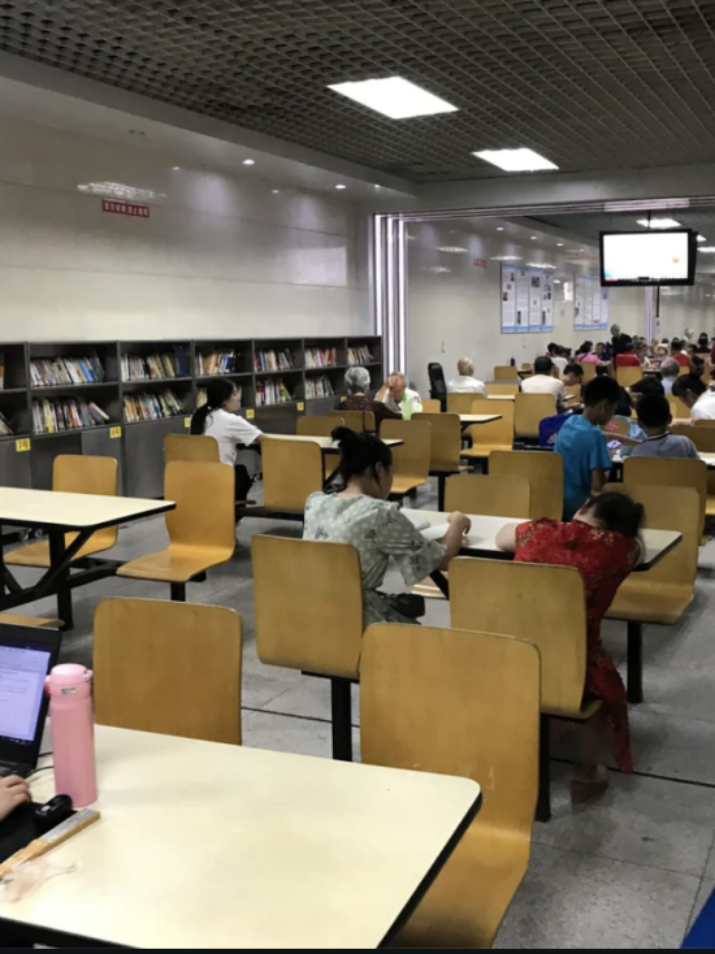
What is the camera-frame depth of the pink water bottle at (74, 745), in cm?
172.4
